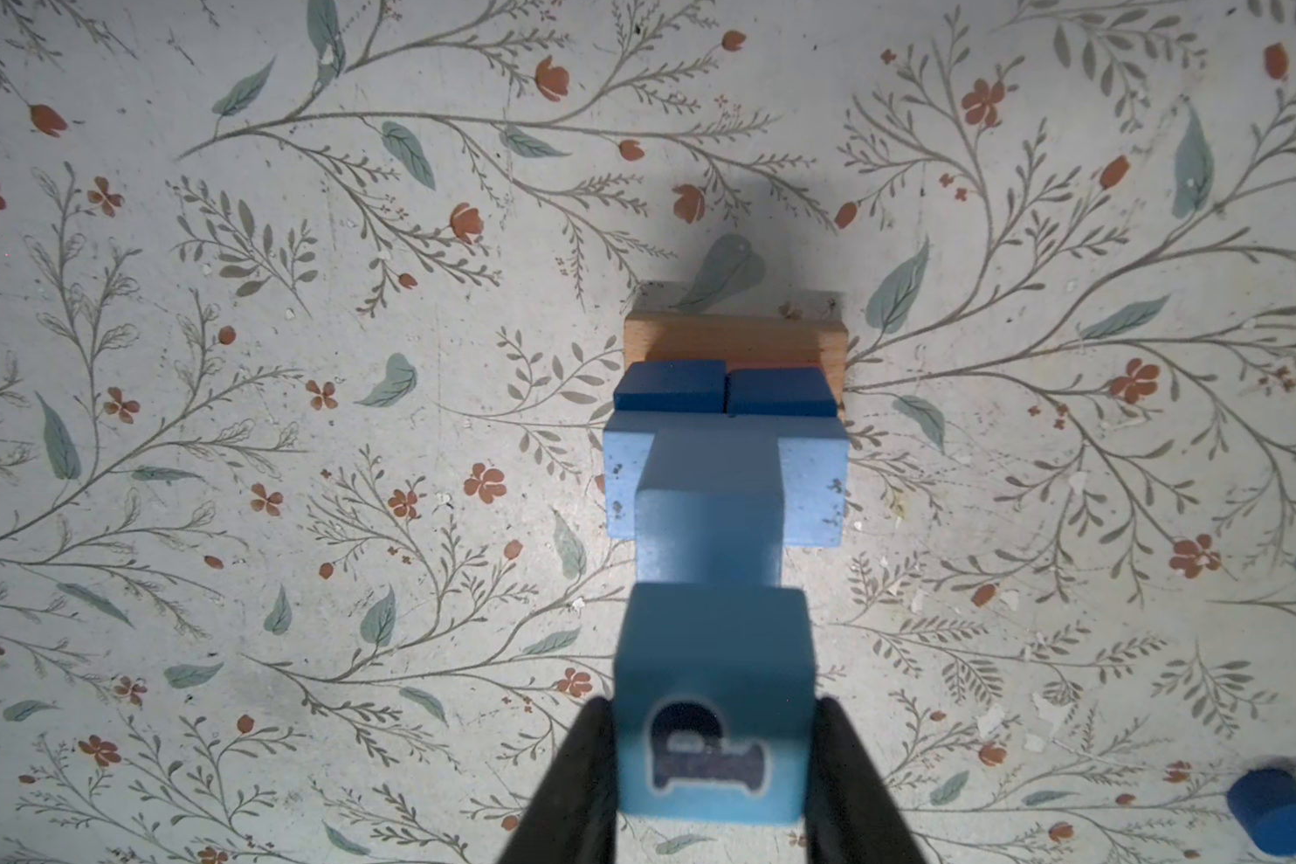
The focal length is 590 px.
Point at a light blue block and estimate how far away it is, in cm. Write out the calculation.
Position in the image: (713, 701)
Endpoints: (613, 699), (814, 707)
Size in pixels = √((814 - 613)² + (707 - 699)²) = 201 px
Real size ≈ 2.9 cm
Distance from the camera = focal length · real size / size in pixels = 590 · 2.9 / 201 = 8.5 cm
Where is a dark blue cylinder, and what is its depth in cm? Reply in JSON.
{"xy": [1283, 820], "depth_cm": 24.7}
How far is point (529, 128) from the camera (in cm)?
19.3
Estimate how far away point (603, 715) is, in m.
0.086
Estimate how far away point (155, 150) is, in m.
0.201
